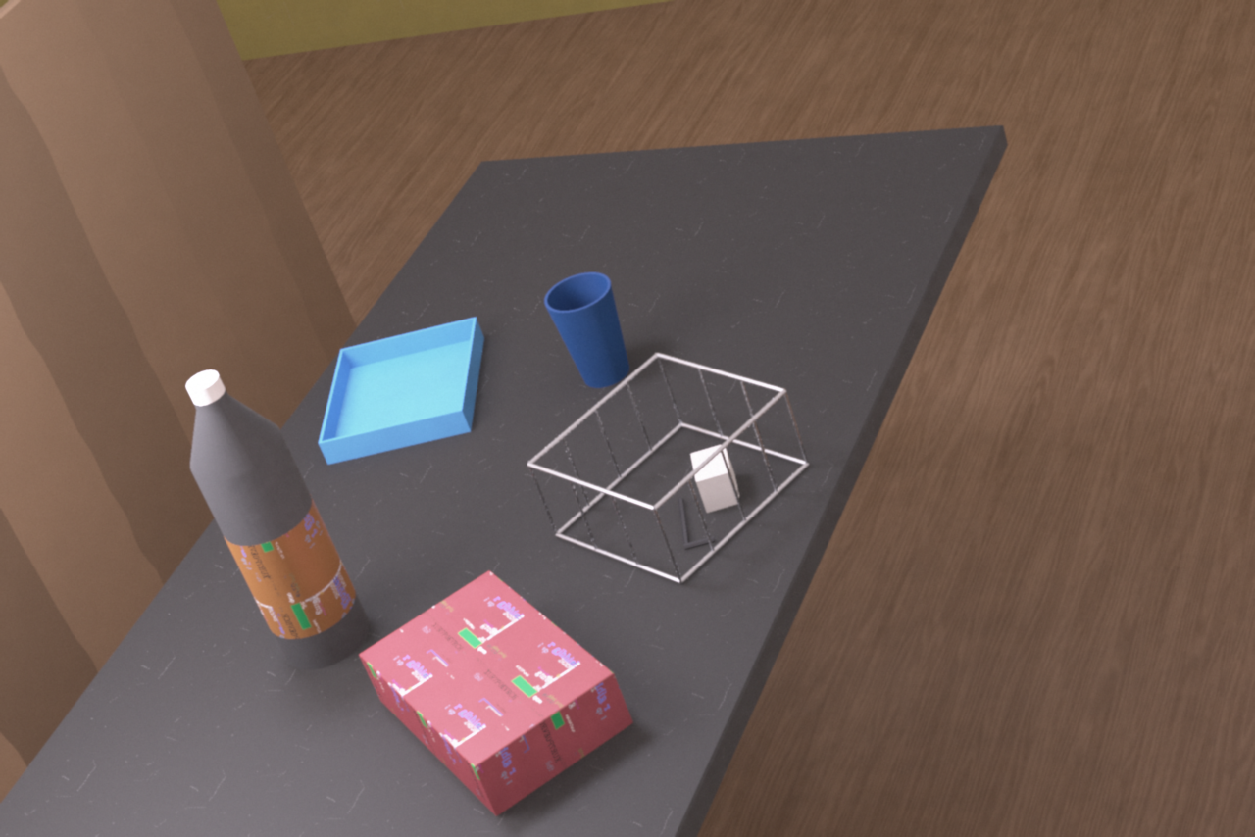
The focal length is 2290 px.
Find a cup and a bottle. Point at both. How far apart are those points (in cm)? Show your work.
Cup: at (589, 327), depth ≈ 237.5 cm
Bottle: at (274, 529), depth ≈ 208.3 cm
Offset in the image plane ≈ 34.3 cm
Depth offset = 237.5 − 208.3 = 29.2 cm
Total distance = √(offset in the image plane² + depth offset²) = √(34.3² + 29.2²) = 45.0 cm
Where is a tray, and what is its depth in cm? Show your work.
Position in the image: (403, 391)
Edges: (326, 408), (478, 373)
Size in pixels = √((478 − 326)² + (408 − 373)²) = 156 px
Real size ≈ 17.6 cm
Depth = focal length × real size ÷ size in pixels = 2290 × 17.6 ÷ 156 = 258.4 cm
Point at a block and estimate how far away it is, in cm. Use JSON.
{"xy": [715, 480], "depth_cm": 217.5}
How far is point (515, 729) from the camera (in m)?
1.925
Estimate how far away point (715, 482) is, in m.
2.176
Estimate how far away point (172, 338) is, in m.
2.868
